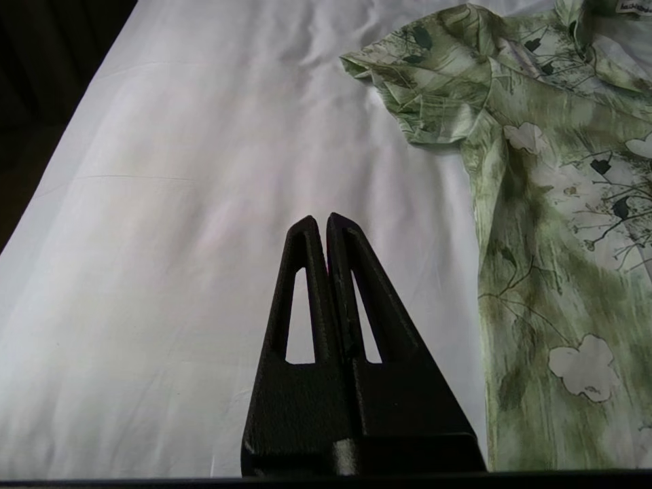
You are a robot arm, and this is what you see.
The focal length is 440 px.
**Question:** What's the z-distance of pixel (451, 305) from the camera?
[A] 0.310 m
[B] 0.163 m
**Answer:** [A] 0.310 m

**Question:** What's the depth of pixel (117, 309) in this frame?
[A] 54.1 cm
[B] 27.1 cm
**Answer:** [B] 27.1 cm

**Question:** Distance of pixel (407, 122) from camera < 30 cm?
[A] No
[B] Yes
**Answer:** [A] No

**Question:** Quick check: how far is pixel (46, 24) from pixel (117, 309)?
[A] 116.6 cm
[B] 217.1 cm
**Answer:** [A] 116.6 cm

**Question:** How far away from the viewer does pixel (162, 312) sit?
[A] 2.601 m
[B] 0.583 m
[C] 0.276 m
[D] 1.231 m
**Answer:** [C] 0.276 m

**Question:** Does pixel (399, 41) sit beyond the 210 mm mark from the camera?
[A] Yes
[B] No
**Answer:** [A] Yes

